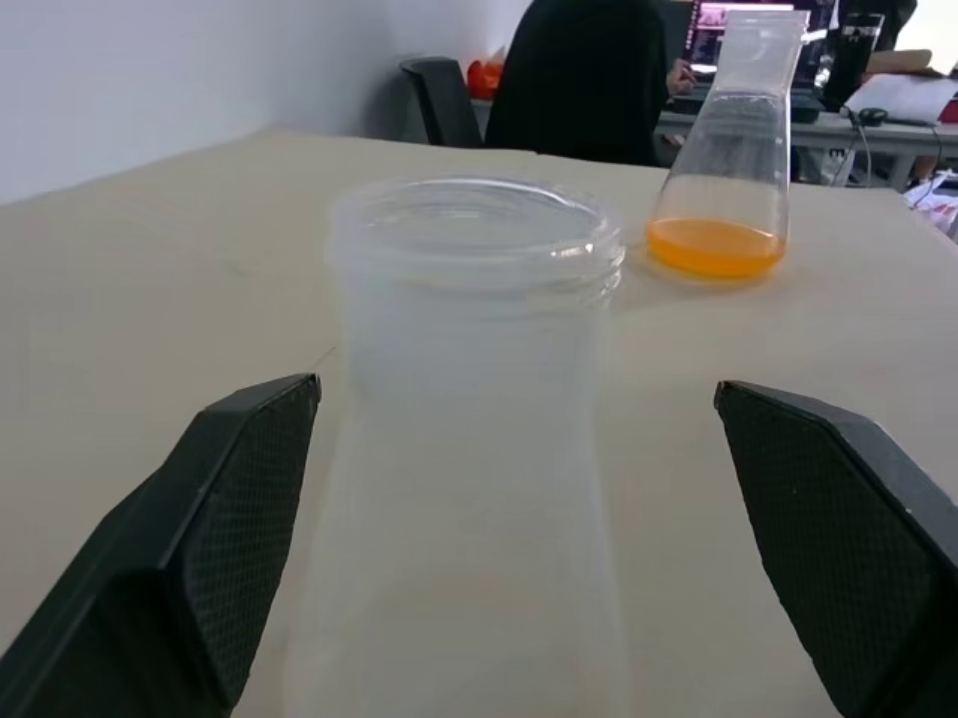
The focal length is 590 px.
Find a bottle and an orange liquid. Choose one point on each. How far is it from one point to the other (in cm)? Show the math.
Bottle: at (693, 223), depth ≈ 39.3 cm
Orange liquid: at (710, 247), depth ≈ 39.5 cm
Difference in the image plane ≈ 2.0 cm
Depth difference = 39.5 - 39.3 = 0.2 cm
Straight-line distance = √(difference in the image plane² + depth difference²) = √(2.0² + 0.2²) = 2.0 cm
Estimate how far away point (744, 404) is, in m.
0.093
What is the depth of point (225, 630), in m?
0.063
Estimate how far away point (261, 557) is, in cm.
7.1
